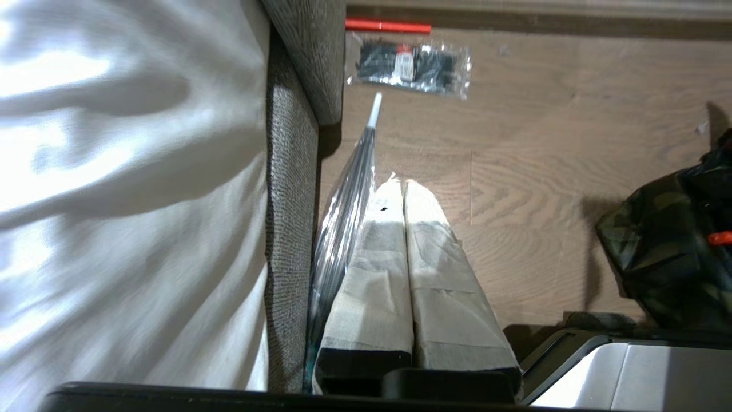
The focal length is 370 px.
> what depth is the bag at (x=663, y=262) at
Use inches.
Around 21.5 in
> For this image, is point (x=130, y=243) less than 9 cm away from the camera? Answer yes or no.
No
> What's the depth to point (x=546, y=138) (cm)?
Around 66.3 cm
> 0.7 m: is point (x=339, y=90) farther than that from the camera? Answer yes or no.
No
